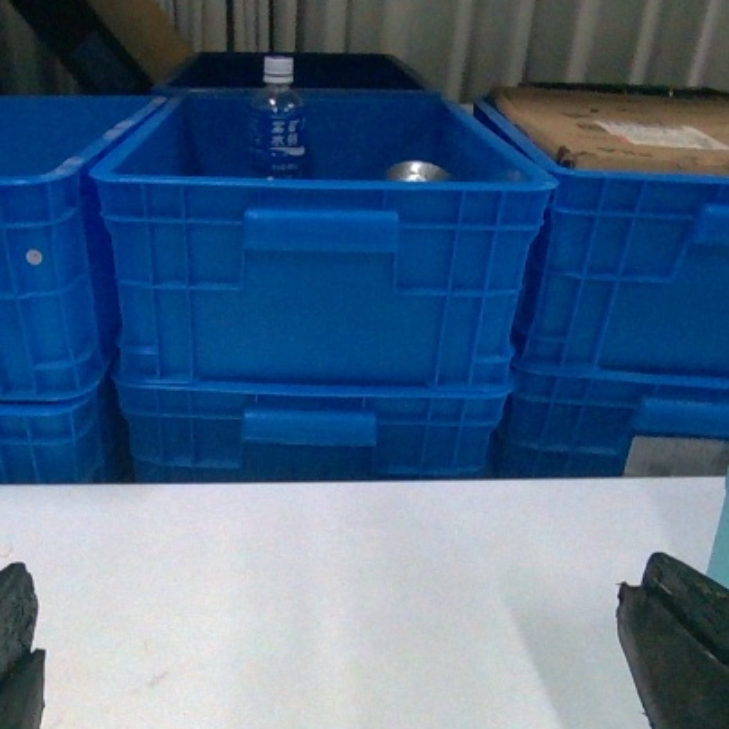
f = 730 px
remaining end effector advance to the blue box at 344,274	41.5 cm
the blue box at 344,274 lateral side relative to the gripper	Right
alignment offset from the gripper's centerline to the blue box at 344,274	Right by 4.2 cm, down by 11.0 cm
